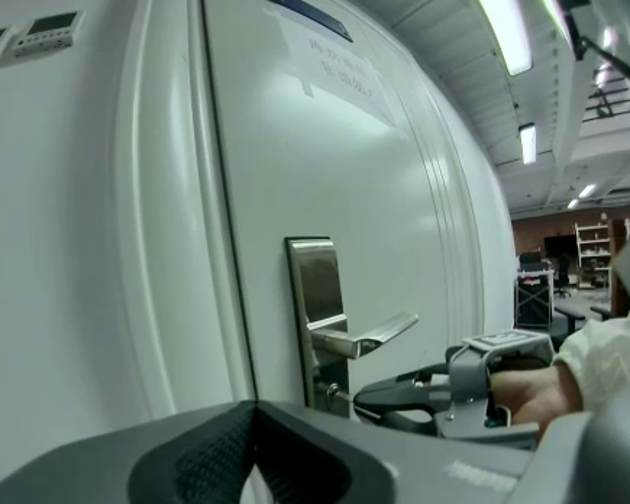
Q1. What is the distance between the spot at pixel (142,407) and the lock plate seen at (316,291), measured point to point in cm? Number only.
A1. 21

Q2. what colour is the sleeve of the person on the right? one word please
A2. white

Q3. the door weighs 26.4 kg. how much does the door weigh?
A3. the door weighs 26.4 kg.

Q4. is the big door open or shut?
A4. the door looks shut.

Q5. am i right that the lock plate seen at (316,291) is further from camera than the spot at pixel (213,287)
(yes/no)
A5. Yes

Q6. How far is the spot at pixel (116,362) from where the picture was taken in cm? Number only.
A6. 11

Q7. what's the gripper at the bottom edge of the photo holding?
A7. nothing, its jaws are empty

